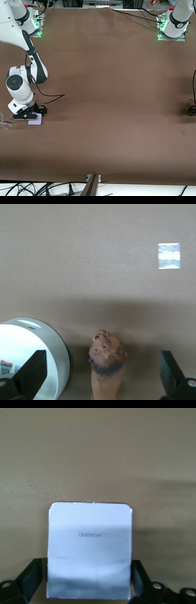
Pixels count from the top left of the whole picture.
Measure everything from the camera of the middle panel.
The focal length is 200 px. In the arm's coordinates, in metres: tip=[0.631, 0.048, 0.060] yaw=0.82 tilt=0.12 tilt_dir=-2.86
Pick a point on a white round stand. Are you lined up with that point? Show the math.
White round stand: at (19, 354)
Going straight down, the gripper lands at: (104, 353)
Error right in the image ~ -0.100 m
Error up in the image ~ -0.018 m
Image right, in the arm's axes = (cos(yaw), sin(yaw)) = (cos(0.82), sin(0.82)) = (0.682, 0.731)
Image up, in the arm's axes = (-sin(yaw), cos(yaw)) = (-0.731, 0.682)
Move = error right * image right + error up * image up = -0.100 * (0.682, 0.731) + (-0.018) * (-0.731, 0.682) = (-0.055, -0.085) m
Goal = tip + move = (0.631, 0.048) + (-0.055, -0.085) = (0.576, -0.037) m
Length of the move = sqrt((-0.055)**2 + (-0.085)**2) = 0.101 m
Lined up (within 0.02 m)? 0.101 >= 0.02, so no
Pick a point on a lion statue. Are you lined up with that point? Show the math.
Lion statue: at (106, 364)
Going straight down, the gripper lands at: (104, 353)
Error right in the image ~ 0.001 m
Error up in the image ~ -0.010 m
Image right, in the arm's axes = (cos(yaw), sin(yaw)) = (cos(0.82), sin(0.82)) = (0.682, 0.731)
Image up, in the arm's axes = (-sin(yaw), cos(yaw)) = (-0.731, 0.682)
Move = error right * image right + error up * image up = 0.001 * (0.682, 0.731) + (-0.010) * (-0.731, 0.682) = (0.008, -0.006) m
Goal = tip + move = (0.631, 0.048) + (0.008, -0.006) = (0.639, 0.042) m
Length of the move = sqrt(0.008**2 + (-0.006)**2) = 0.010 m
Lined up (within 0.02 m)? 0.010 < 0.02, so yes
